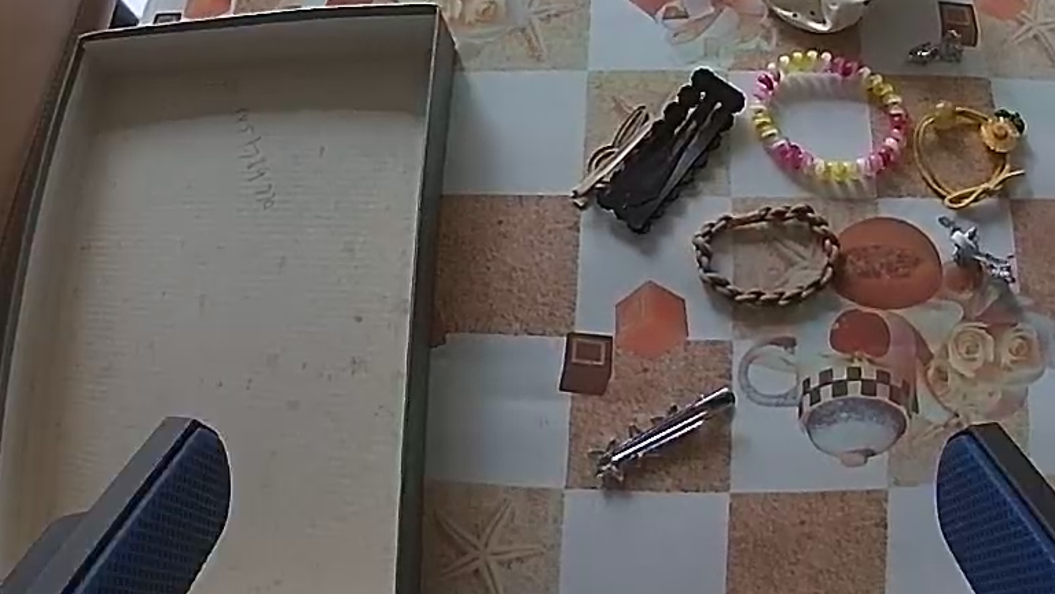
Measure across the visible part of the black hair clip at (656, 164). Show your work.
Real size ≈ 7.9 cm
Edges: (615, 214), (727, 82)
Apparent size = √((727 − 615)² + (214 − 82)²) = 173 px
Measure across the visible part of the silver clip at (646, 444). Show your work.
Real size ≈ 6.3 cm
Edges: (598, 476), (730, 390)
Apparent size = √((730 − 598)² + (476 − 390)²) = 158 px
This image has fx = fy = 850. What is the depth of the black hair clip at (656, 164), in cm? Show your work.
Distance = focal length × real size / apparent size = 850 × 7.9 / 173 = 38.8 cm
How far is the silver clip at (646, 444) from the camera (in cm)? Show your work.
Distance = focal length × real size / apparent size = 850 × 6.3 / 158 = 33.9 cm
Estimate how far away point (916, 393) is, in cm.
32.7
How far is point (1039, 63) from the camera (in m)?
0.379
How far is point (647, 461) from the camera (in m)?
0.329
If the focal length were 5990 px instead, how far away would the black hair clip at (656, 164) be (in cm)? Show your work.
Distance = focal length × real size / apparent size = 5990 × 7.9 / 173 = 273.5 cm
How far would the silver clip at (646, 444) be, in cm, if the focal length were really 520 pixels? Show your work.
Distance = focal length × real size / apparent size = 520 × 6.3 / 158 = 20.7 cm
